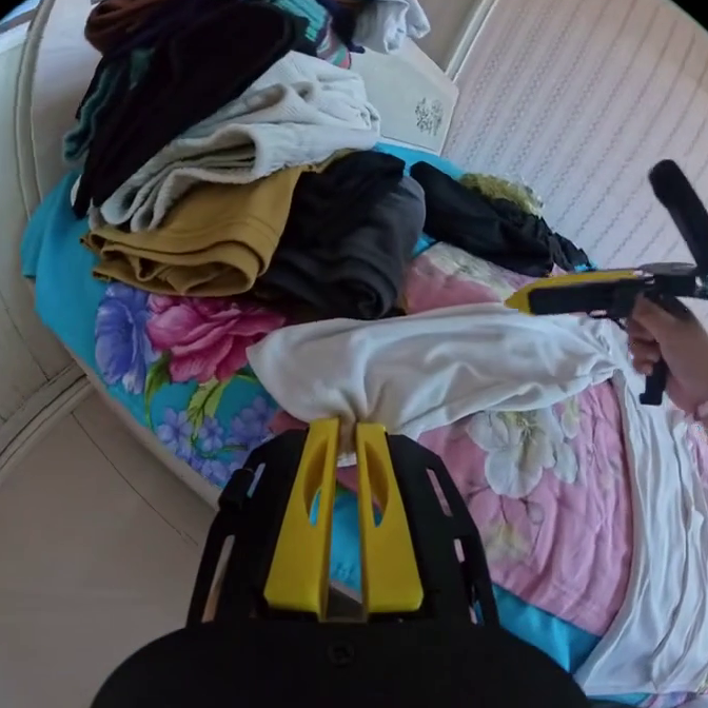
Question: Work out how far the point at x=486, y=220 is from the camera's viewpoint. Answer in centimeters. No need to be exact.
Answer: 64 centimeters

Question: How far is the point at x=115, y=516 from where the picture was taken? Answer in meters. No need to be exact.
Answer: 0.69 meters

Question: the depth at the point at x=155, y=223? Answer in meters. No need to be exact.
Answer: 0.32 meters

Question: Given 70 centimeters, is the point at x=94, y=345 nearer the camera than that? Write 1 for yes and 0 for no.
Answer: 1

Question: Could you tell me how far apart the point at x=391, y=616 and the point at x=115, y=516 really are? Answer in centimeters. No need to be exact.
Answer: 111 centimeters

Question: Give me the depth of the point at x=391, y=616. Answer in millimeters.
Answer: 49 millimeters

